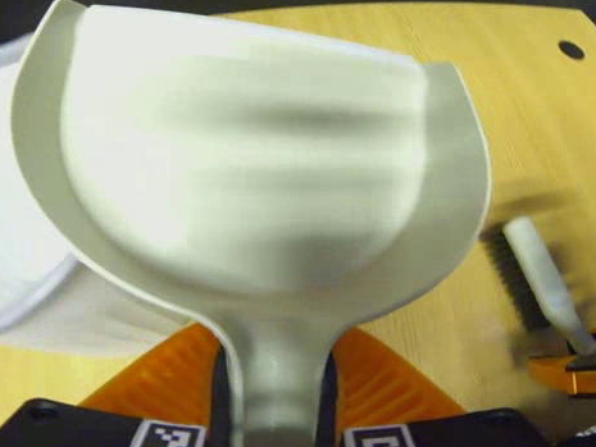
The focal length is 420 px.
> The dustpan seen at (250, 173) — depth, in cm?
Approximately 16.1 cm.
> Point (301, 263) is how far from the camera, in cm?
That's 15.5 cm.
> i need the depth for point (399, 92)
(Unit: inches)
It's about 6.8 in away.
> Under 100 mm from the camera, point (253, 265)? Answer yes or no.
no
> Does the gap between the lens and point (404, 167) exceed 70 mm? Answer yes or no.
yes
